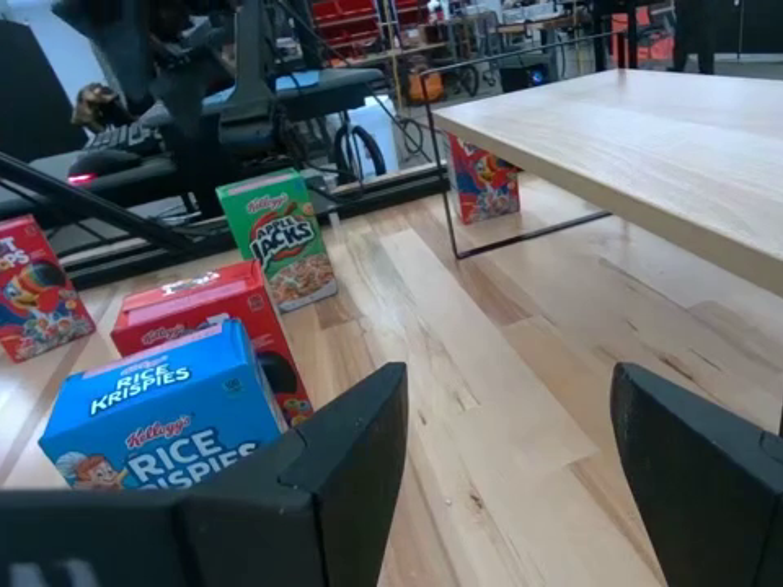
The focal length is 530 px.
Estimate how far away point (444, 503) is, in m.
0.277
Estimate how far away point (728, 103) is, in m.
0.329
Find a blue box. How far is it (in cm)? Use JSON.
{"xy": [160, 416], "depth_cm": 20.4}
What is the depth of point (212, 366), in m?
0.213
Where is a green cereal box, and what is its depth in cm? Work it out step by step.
Position in the image: (266, 203)
Endpoints: (256, 178), (305, 304)
Size in the image = √((305 − 256)² + (304 − 178)²) = 135 px
True size ≈ 12.3 cm
Distance = focal length × true size / size in the image = 530 × 12.3 / 135 = 48.3 cm
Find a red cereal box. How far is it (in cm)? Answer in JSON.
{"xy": [483, 176], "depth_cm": 61.5}
